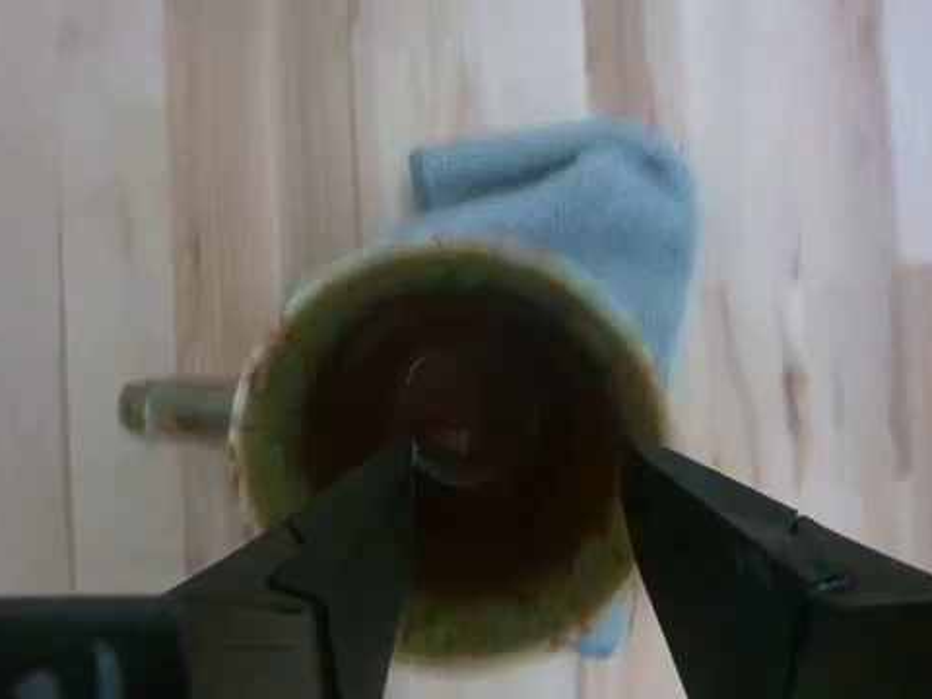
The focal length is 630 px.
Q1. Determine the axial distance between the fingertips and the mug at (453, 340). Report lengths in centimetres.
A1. That'd be 13.6 centimetres.

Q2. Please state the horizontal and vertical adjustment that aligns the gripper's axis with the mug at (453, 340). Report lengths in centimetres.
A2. It's 1.2 centimetres to the left and 2.6 centimetres down.

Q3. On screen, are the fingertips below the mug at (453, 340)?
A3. Yes.

